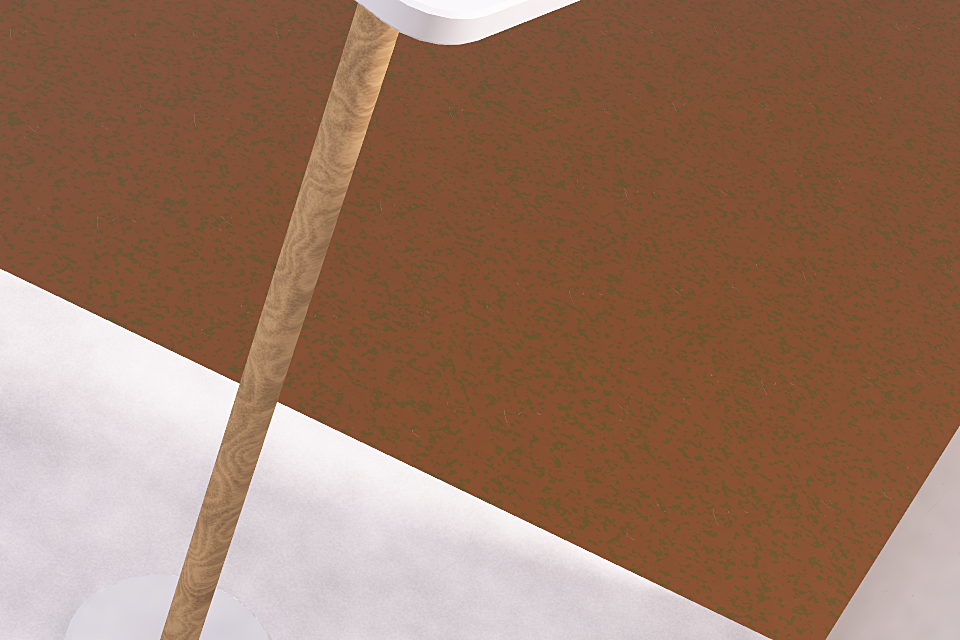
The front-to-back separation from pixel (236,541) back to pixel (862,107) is 202.7 centimeters.
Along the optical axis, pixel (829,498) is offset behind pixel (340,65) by 159.9 centimeters.
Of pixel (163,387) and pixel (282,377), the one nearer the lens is pixel (282,377).
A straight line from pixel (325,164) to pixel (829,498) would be 164.7 centimeters long.
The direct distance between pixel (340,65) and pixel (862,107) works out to 229.0 centimeters.
